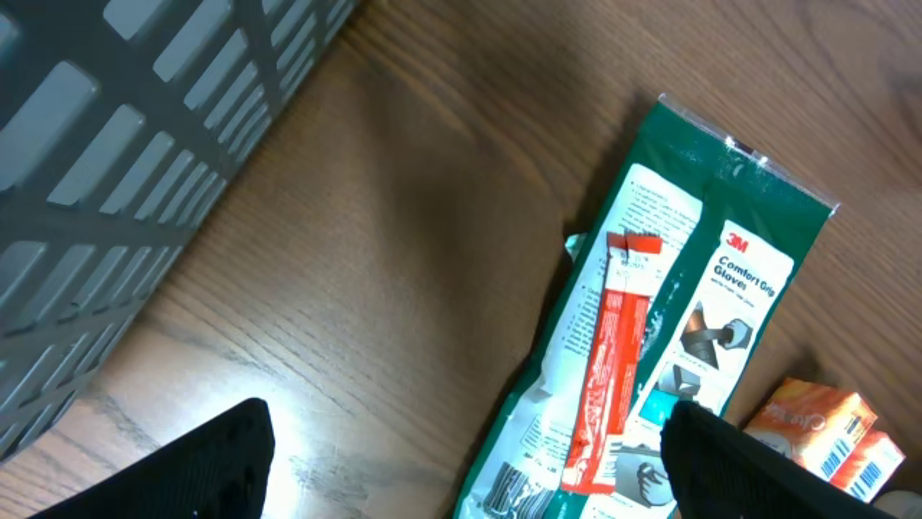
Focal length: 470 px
In the wrist-mounted camera's picture, how far above or below the tool's aim does the packet at pixel 866,470 appear, in cm?
down 16.9cm

Does the TCP fall short of the packet at pixel 866,470 after 9cm along its heading?
yes

left/right distance from the fingertips to the packet at pixel 866,470
In cm, please.
right 24.7cm

How far ahead of the fingertips is the package at pixel 702,195, measured along the gripper's pointing direction, in cm?
19.4cm

how much to nudge the hand left or right for the package at pixel 702,195
In cm, please.
right 14.1cm

